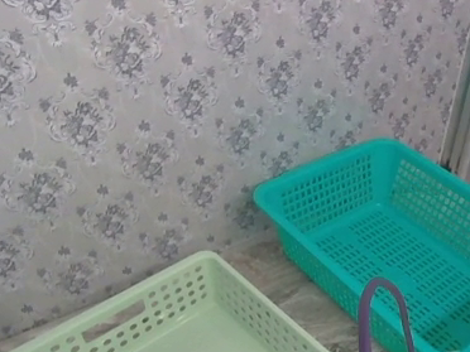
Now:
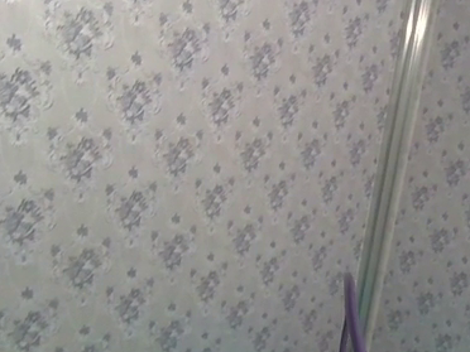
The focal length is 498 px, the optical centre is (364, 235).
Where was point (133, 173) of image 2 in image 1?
out of view
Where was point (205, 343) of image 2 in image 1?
[281, 54]
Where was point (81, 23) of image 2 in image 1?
out of view
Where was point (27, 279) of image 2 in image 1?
out of view
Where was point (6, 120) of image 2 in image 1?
out of view
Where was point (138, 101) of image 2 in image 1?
out of view
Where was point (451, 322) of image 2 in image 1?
out of view
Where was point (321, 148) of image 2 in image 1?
out of view
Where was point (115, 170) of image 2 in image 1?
out of view
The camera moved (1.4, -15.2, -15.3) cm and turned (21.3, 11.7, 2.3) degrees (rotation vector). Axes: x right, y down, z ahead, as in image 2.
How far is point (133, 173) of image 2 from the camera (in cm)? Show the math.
In image 1: out of view, so can't triangulate
Estimated depth ≈ 58.3 cm
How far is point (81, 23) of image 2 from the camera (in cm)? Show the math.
In image 1: out of view, so can't triangulate
Estimated depth ≈ 49.1 cm
